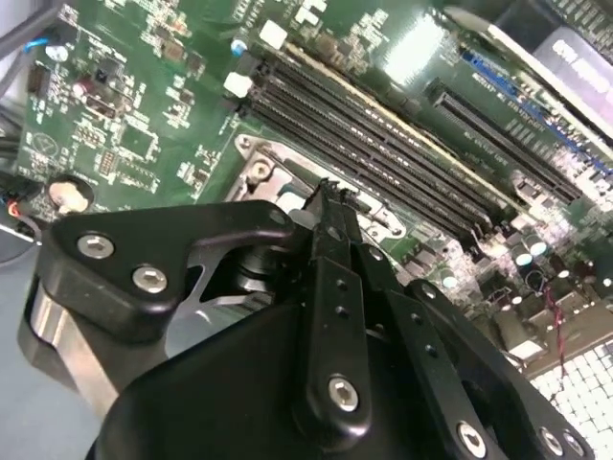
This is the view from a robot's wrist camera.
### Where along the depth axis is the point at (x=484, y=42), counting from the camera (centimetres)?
11.1 cm

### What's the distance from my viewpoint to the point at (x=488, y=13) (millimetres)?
93 mm

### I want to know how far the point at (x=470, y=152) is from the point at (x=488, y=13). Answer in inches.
3.7 in

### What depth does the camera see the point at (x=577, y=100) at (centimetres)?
9.5 cm

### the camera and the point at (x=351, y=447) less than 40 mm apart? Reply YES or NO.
NO

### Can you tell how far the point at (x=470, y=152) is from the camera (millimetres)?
178 mm

